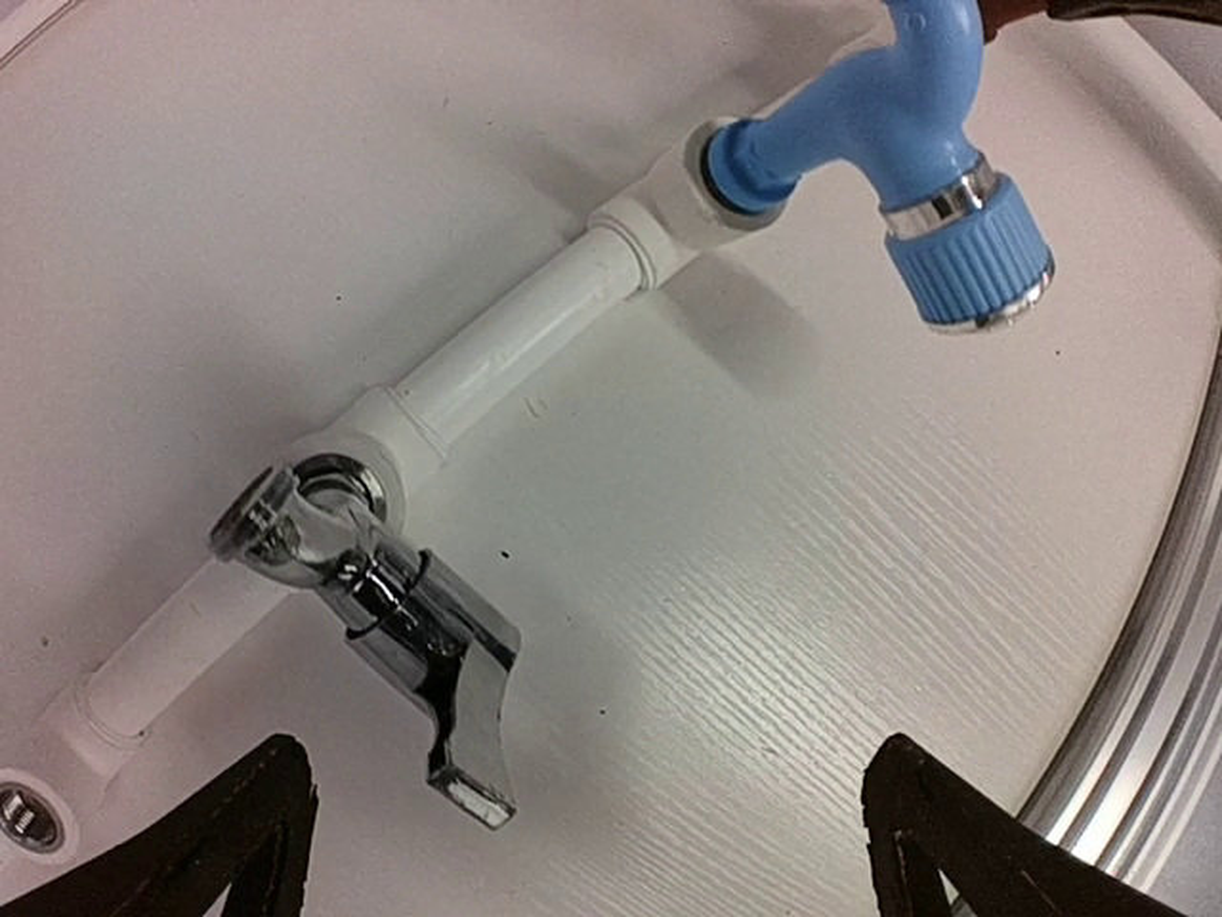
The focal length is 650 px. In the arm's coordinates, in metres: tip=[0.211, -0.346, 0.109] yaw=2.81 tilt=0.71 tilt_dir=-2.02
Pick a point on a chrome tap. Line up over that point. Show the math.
Chrome tap: at (390, 619)
Where the gripper would land: (565, 697)
Gap right in the image ≈ -0.043 m
Gap up in the image ≈ 0.024 m
Image right, in the arm's axes = (cos(yaw), sin(yaw)) = (cos(2.81), sin(2.81)) = (-0.946, 0.326)
Image up, in the arm's axes = (-sin(yaw), cos(yaw)) = (-0.326, -0.946)
Move = gap right × image right + gap up × image up = -0.043 × (-0.946, 0.326) + 0.024 × (-0.326, -0.946) = (0.033, -0.037) m
New position = tip + move = (0.211, -0.346) + (0.033, -0.037) = (0.244, -0.383) m
Distance to move = √(0.033² + (-0.037)²) = 0.050 m
Already lined up (within 0.02 m)? 0.050 ≥ 0.02, so no
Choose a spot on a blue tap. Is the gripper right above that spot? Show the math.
Blue tap: at (900, 136)
Where the gripper would land: (565, 697)
Gap right in the image ≈ 0.066 m
Gap up in the image ≈ 0.123 m
Image right, in the arm's axes = (cos(yaw), sin(yaw)) = (cos(2.81), sin(2.81)) = (-0.946, 0.326)
Image up, in the arm's axes = (-sin(yaw), cos(yaw)) = (-0.326, -0.946)
Move = gap right × image right + gap up × image up = 0.066 × (-0.946, 0.326) + 0.123 × (-0.326, -0.946) = (-0.103, -0.095) m
New position = tip + move = (0.211, -0.346) + (-0.103, -0.095) = (0.108, -0.441) m
Distance to move = √((-0.103)² + (-0.095)²) = 0.140 m
Lined up (within 0.02 m)? 0.140 ≥ 0.02, so no
